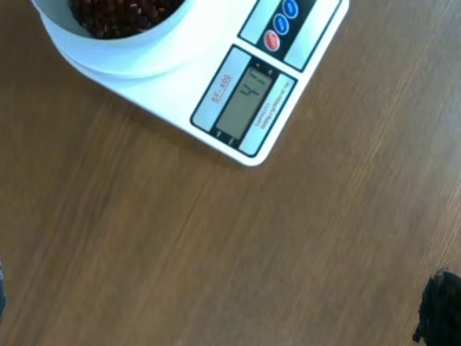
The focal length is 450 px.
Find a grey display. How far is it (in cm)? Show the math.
Pixel: (254, 85)
Edge pixels: (227, 133), (261, 73)
Size in pixels = √((261 − 227)² + (133 − 73)²) = 69 px
Real size ≈ 5.2 cm
Depth = focal length × real size ÷ size in pixels = 450 × 5.2 ÷ 69 = 33.9 cm
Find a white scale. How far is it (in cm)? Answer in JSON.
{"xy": [254, 33], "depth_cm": 33.7}
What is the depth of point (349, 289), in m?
0.327
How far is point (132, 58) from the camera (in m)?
0.317
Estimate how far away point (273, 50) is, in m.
0.337
